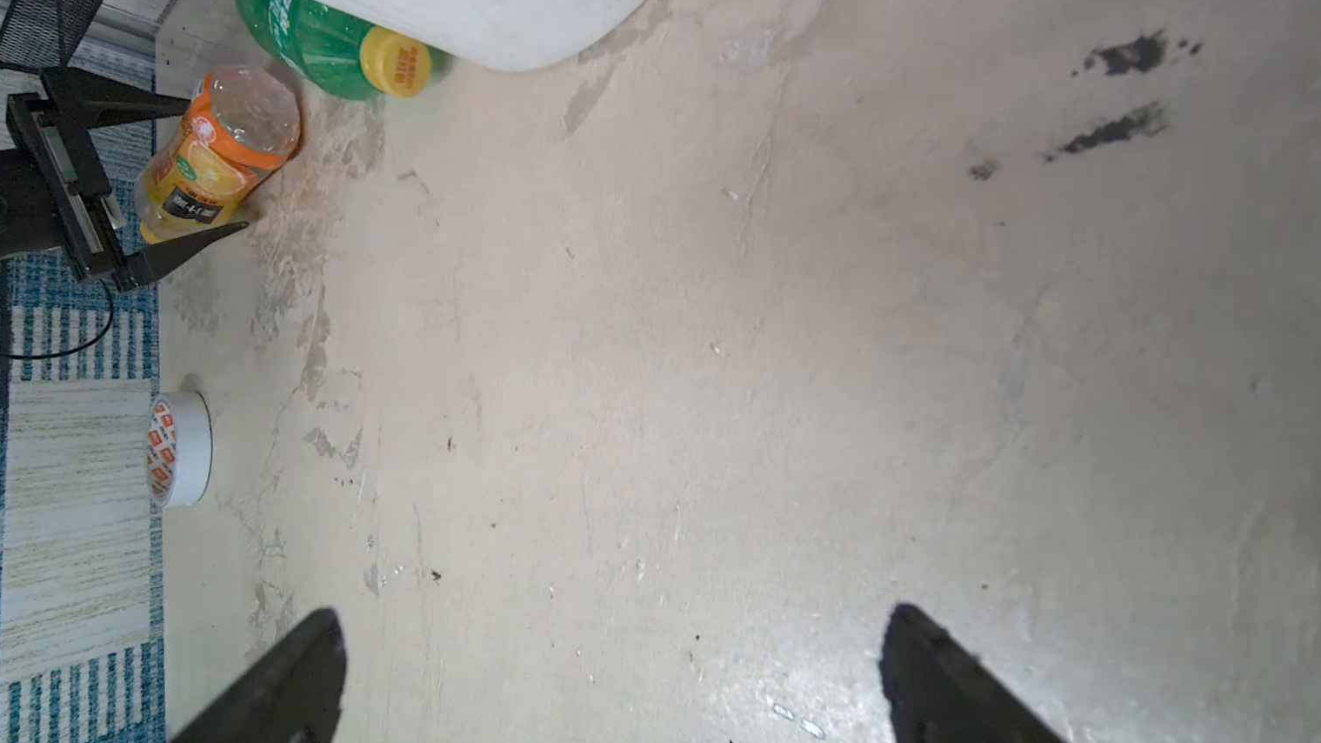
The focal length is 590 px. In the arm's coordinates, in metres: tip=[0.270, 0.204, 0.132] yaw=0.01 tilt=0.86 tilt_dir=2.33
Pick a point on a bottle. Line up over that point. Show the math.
Bottle: pixel (230, 147)
Where the gripper would land: (835, 523)
Offset right in the image ≈ -0.346 m
Offset up in the image ≈ 0.185 m
Image right, in the arm's axes = (cos(yaw), sin(yaw)) = (cos(0.01), sin(0.01)) = (1.000, 0.010)
Image up, in the arm's axes = (-sin(yaw), cos(yaw)) = (-0.010, 1.000)
Move = offset right × image right + offset up × image up = -0.346 × (1.000, 0.010) + 0.185 × (-0.010, 1.000) = (-0.348, 0.182) m
New position = tip + move = (0.270, 0.204) + (-0.348, 0.182) = (-0.078, 0.386) m
Length of the move = √((-0.348)² + 0.182²) = 0.393 m
Lined up already (within 0.02 m)? 0.393 ≥ 0.02, so no
